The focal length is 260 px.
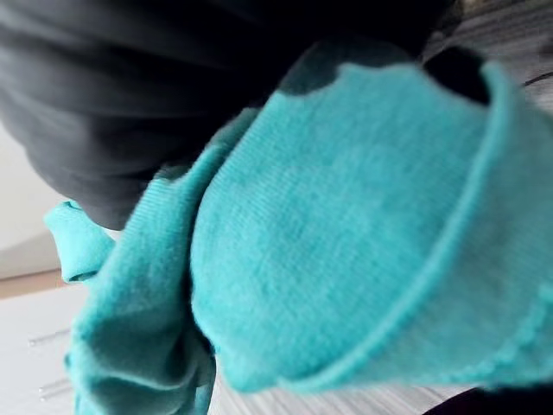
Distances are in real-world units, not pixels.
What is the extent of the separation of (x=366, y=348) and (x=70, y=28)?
0.080 meters

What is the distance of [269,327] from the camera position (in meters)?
0.057

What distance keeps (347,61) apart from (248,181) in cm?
3.0

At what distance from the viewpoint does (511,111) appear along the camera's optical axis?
0.048 metres

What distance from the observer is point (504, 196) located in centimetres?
4.9

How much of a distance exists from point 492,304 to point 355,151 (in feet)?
0.131

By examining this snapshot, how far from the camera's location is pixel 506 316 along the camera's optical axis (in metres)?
0.050

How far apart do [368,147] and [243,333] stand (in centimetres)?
4.9

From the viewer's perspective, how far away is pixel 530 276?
1.90 inches

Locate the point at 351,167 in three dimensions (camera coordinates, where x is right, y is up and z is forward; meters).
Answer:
(0.016, 0.010, 0.051)

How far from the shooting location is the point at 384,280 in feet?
0.167

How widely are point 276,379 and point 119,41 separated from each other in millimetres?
76

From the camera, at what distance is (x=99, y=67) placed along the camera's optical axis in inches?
2.01

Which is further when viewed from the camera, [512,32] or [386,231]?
[512,32]

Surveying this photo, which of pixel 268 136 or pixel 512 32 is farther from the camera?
pixel 512 32

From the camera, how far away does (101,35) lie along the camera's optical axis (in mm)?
46

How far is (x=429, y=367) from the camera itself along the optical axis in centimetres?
5.4

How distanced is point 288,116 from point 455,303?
49mm

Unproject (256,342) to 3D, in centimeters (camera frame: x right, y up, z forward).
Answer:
(-0.3, -2.8, 5.9)

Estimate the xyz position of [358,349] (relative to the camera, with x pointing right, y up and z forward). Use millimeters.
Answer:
(18, -26, 52)
